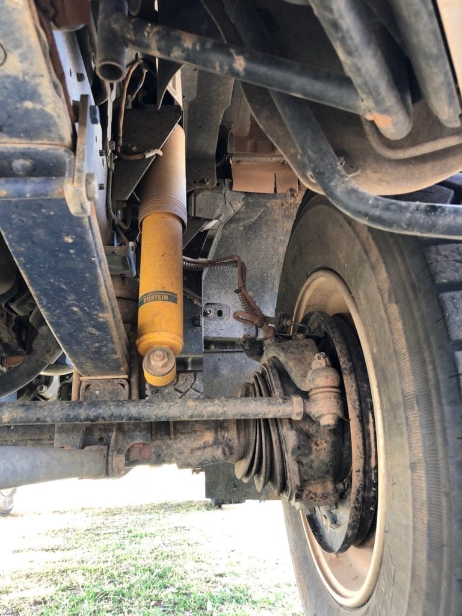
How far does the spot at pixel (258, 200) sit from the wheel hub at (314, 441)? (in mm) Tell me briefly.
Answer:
About 743 mm, straight-line.
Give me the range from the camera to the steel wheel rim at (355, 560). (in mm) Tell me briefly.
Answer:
Looks like 1137 mm.
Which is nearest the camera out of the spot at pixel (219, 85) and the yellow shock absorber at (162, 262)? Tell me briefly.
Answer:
The yellow shock absorber at (162, 262), I think.
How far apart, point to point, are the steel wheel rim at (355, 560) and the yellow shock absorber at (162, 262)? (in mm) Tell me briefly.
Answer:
About 542 mm.
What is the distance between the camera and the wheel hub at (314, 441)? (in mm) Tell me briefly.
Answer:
Approximately 1115 mm.
